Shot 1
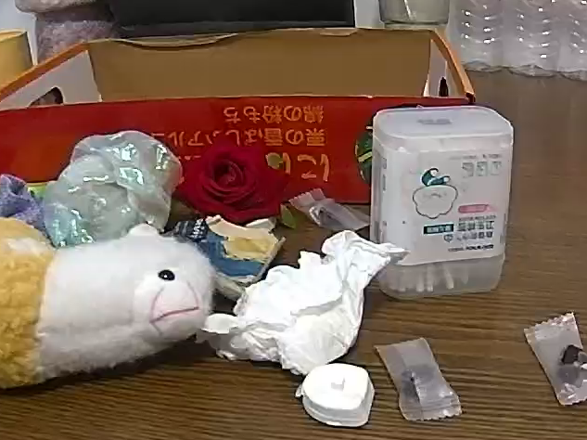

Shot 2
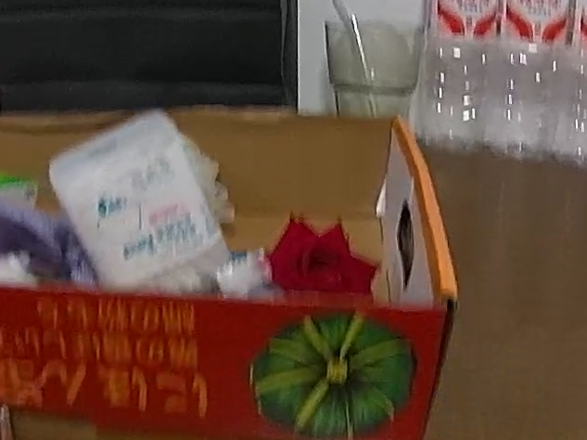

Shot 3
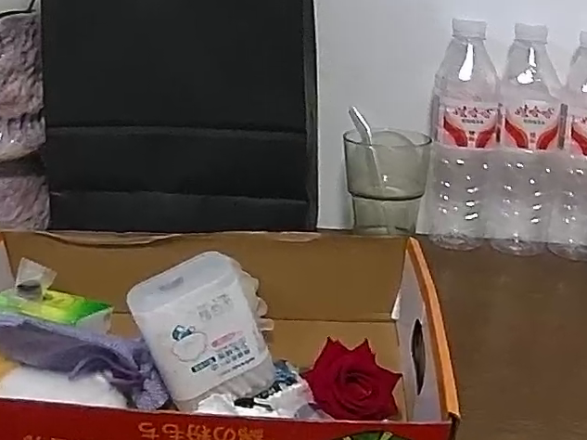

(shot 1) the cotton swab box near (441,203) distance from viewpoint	30.0 cm.
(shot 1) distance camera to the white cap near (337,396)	25.6 cm.
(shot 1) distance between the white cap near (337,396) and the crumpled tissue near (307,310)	3.8 cm.
